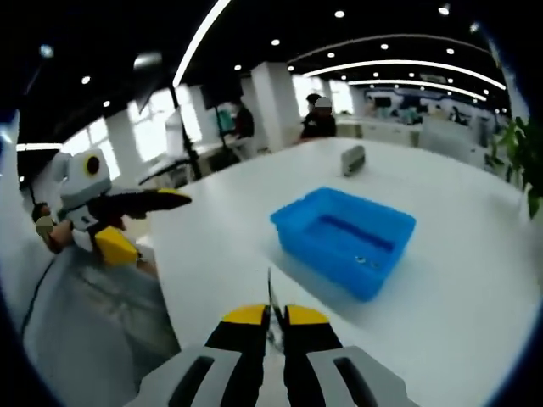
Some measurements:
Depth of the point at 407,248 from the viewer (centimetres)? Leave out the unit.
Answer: 21.0
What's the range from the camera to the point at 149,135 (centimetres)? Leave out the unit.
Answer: 288.1
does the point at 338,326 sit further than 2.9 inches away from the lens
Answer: Yes.
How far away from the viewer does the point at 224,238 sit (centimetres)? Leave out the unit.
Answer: 31.7
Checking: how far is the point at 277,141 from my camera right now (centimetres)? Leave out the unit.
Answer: 382.8
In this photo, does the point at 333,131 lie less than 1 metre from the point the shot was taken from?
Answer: No.
